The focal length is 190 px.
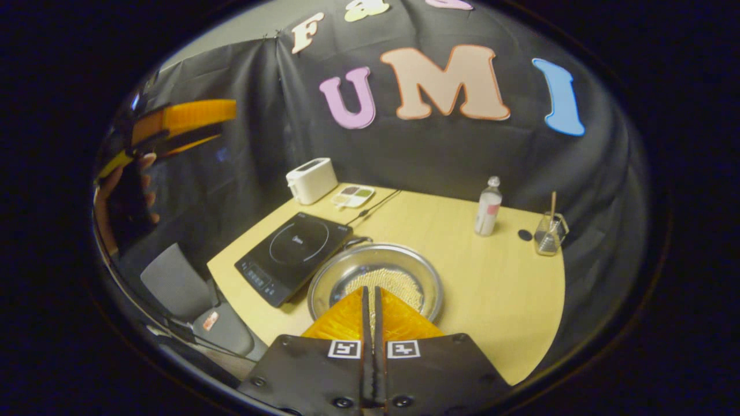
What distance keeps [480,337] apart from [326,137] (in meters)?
0.951

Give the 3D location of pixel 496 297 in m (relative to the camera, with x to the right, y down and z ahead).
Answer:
(0.286, 0.220, 0.313)

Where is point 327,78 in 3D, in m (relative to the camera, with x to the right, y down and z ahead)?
(-0.176, -0.611, 0.537)

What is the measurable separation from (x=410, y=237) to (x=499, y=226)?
12.05 inches

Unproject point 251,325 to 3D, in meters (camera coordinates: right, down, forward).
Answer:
(-0.295, 0.312, 0.300)

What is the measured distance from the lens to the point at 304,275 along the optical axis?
37.7 centimetres

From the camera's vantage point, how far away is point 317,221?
559 mm

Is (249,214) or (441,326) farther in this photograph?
(249,214)

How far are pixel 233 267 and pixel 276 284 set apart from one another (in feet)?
1.011

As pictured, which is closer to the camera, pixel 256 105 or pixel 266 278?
pixel 266 278

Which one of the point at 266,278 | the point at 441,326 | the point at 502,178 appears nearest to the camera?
the point at 441,326

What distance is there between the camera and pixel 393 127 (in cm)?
59.3

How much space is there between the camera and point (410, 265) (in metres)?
0.400

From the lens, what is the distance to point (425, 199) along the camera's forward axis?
718 millimetres

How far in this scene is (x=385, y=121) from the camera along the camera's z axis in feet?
1.931

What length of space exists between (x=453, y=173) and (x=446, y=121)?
8.39 inches

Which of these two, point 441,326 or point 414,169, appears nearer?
point 441,326

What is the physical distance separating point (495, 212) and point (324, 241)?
0.473 meters

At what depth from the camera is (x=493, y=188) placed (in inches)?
16.14

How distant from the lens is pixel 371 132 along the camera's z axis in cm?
64.9

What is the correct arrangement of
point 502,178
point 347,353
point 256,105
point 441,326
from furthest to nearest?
point 256,105 > point 502,178 > point 441,326 > point 347,353

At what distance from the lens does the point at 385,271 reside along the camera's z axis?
0.425 meters

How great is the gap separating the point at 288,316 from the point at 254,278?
13.2cm
